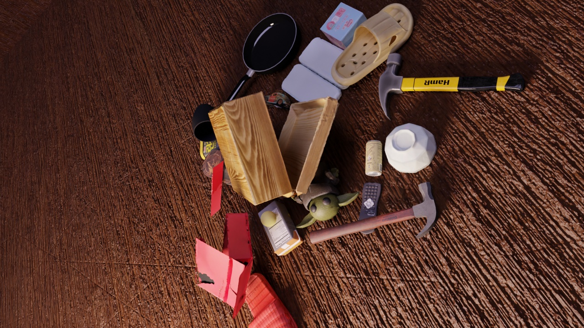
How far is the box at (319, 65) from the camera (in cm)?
117.9
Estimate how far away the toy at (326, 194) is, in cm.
103.4
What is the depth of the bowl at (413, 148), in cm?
95.3
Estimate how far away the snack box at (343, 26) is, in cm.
114.3
